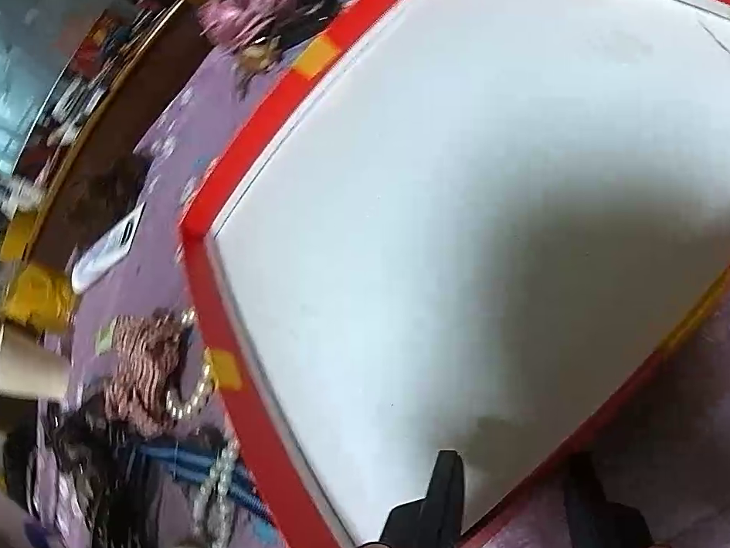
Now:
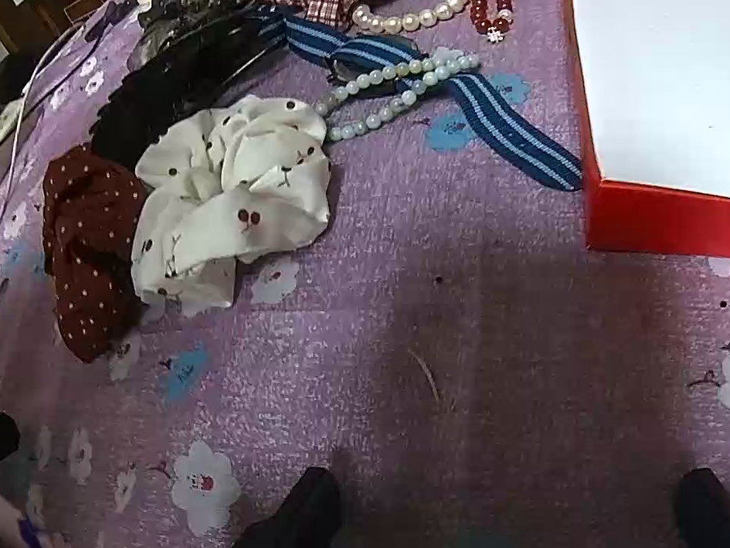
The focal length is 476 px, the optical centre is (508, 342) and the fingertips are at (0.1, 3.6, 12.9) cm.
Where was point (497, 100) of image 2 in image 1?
[256, 498]
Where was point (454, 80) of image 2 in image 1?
[234, 488]
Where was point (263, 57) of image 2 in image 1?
[147, 478]
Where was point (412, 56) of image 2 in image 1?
[211, 458]
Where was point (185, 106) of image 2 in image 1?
out of view
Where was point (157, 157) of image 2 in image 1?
out of view
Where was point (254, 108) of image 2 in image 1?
out of view
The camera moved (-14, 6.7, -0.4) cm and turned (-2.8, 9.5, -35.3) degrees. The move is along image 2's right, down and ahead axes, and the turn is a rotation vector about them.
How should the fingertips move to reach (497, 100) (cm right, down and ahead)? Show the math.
In image 1: (256, 498)
Lens distortion: too large to triangulate
Estimated depth ≈ 16.4 cm
Right of the camera ≈ -0.4 cm
Down from the camera ≈ -9.2 cm
From the fingertips = (right, down, depth) - fingertips = (-0.4, -9.2, 16.4) - (0.1, 3.6, 12.9) = (-0.5, -12.8, 3.5) cm
Is that point where the fingertips would close? no
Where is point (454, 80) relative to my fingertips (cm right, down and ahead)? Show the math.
In image 1: (234, 488)
Lens distortion: too large to triangulate
Estimated depth ≈ 16.3 cm
Right of the camera ≈ -2.1 cm
Down from the camera ≈ -10.1 cm
From the fingertips = (right, down, depth) - fingertips = (-2.1, -10.1, 16.3) - (0.1, 3.6, 12.9) = (-2.2, -13.7, 3.4) cm
Is that point where the fingertips would close? no
